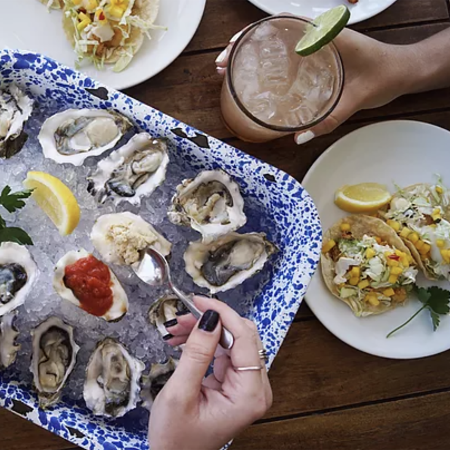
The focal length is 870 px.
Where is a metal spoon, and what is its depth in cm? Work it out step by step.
Position in the image: (162, 276)
Edge pixels: (142, 257), (231, 345)
Size in pixels = √((231 − 142)² + (345 − 257)²) = 125 px
Real size ≈ 9.7 cm
Distance = focal length × real size / size in pixels = 870 × 9.7 / 125 = 67.5 cm
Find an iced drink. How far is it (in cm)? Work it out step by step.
Position in the image: (278, 81)
Edge pixels: (230, 130), (329, 43)
Size in pixels = √((329 − 230)² + (130 − 43)²) = 132 px
Real size ≈ 10.7 cm
Distance = focal length × real size / size in pixels = 870 × 10.7 / 132 = 70.5 cm
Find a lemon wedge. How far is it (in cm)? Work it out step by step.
Position in the image: (54, 200)
Edge pixels: (31, 171), (75, 227)
Size in pixels = √((75 − 31)² + (227 − 171)²) = 71 px
Real size ≈ 5.4 cm
Distance = focal length × real size / size in pixels = 870 × 5.4 / 71 = 66.2 cm
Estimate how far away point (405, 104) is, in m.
0.791
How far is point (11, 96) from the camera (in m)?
0.684
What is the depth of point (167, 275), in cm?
67.1
